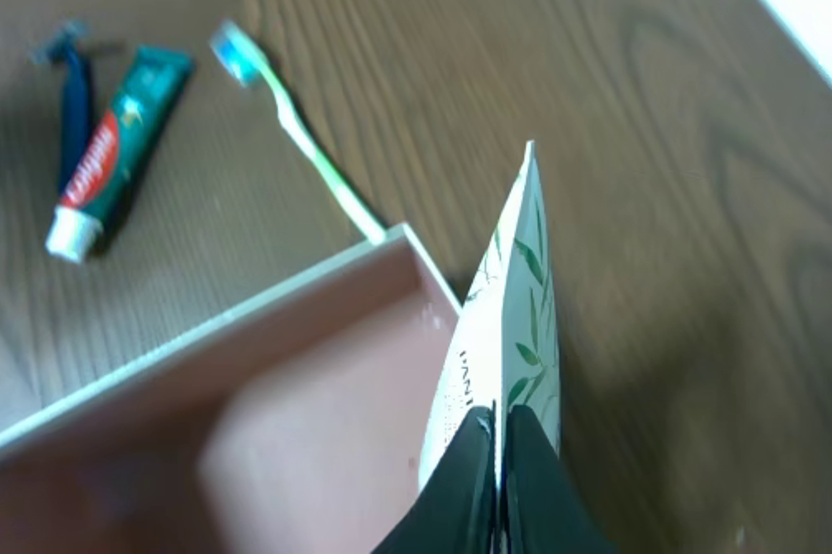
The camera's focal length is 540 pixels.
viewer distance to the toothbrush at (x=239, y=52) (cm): 35
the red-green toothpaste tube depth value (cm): 32
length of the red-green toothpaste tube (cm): 15
